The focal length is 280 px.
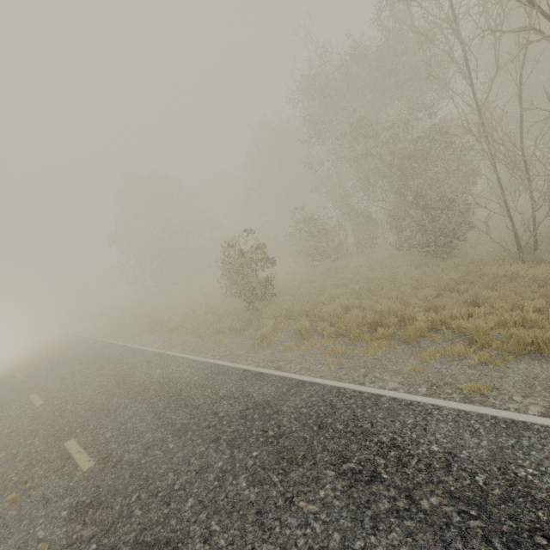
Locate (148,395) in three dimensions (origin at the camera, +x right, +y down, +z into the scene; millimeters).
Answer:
(-3174, 3024, 6887)

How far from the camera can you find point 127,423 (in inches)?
230

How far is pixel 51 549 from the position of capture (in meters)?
3.40

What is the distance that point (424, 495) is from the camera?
2.94 m

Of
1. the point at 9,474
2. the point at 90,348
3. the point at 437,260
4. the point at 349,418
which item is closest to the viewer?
the point at 349,418

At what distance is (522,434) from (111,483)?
578 cm

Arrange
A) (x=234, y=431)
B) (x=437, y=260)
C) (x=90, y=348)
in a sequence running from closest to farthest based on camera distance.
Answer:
1. (x=234, y=431)
2. (x=437, y=260)
3. (x=90, y=348)

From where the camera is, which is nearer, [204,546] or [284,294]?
[204,546]

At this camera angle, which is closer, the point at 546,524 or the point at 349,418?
the point at 546,524

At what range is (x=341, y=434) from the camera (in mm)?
4090

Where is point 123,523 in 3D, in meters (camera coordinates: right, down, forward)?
(-1.92, 3.16, 3.49)

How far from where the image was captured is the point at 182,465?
13.9 ft

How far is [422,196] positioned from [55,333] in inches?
1074

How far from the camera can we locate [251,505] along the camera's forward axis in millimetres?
3297

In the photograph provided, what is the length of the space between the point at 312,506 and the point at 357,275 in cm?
1297

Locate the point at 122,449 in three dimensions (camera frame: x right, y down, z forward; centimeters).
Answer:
(-276, 316, 498)

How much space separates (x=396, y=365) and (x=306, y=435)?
2728 mm

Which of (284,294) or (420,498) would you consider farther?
(284,294)

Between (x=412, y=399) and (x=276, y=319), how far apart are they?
662 cm

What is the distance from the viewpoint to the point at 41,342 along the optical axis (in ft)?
62.4

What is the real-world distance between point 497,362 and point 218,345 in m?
7.81

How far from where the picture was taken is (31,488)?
15.1 feet

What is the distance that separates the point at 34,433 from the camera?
6414 millimetres
